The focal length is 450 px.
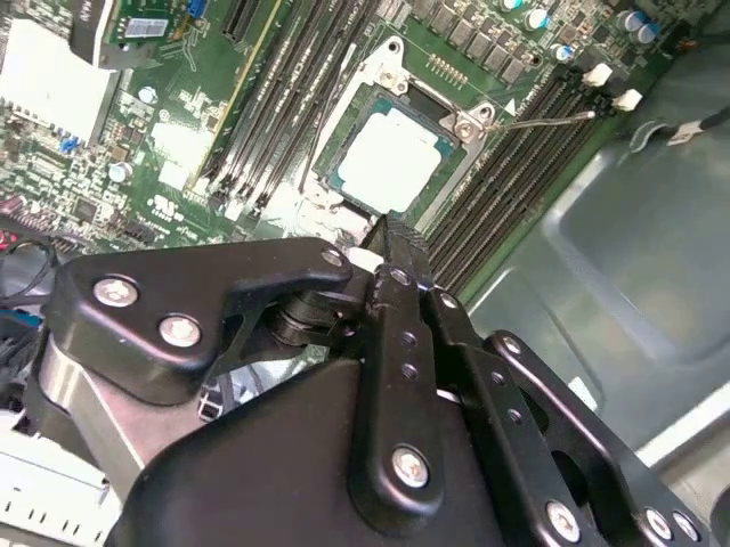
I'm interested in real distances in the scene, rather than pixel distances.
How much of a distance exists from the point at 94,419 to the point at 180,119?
20.0 centimetres

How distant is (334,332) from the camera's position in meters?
0.118

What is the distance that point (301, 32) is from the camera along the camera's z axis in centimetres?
21.2

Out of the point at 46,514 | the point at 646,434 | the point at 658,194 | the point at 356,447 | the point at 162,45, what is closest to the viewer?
the point at 356,447

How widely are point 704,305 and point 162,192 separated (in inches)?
10.05

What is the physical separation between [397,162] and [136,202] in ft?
0.488

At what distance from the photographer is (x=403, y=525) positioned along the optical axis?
0.060 meters

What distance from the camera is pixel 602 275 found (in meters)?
0.200

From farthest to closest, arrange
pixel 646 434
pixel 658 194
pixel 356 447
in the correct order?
pixel 658 194, pixel 646 434, pixel 356 447

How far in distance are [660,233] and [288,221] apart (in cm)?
18.2

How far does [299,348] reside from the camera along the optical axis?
0.374ft

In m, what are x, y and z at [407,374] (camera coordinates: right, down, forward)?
(0.009, 0.020, 0.087)

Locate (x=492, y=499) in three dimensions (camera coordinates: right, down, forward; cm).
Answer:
(2.2, 3.8, 7.5)

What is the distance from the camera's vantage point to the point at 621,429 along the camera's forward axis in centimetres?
15.1

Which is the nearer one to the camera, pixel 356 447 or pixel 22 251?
pixel 356 447

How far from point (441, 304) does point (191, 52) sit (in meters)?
0.181

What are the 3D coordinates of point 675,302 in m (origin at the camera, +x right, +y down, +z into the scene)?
(0.113, 0.012, 0.162)

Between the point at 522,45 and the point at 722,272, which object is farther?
the point at 522,45

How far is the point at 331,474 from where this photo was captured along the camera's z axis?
0.216 ft

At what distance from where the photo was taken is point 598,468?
0.318ft

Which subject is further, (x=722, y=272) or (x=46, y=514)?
(x=46, y=514)

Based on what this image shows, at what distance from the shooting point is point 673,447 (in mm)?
132

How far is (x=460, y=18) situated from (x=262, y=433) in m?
0.211
